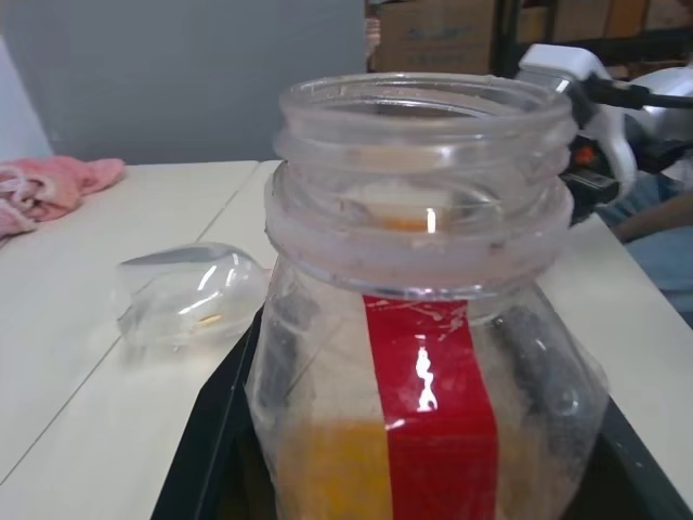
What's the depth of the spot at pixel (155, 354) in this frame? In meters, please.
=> Approx. 0.288 meters.
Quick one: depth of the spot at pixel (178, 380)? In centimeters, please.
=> Approx. 26.8 centimeters.
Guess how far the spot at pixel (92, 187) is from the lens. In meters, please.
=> Approx. 0.581 meters.
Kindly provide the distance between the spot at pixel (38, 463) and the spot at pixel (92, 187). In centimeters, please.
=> Approx. 45.1 centimeters.
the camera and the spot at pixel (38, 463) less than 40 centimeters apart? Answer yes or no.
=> Yes.
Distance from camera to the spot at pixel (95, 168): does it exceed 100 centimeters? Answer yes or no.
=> No.
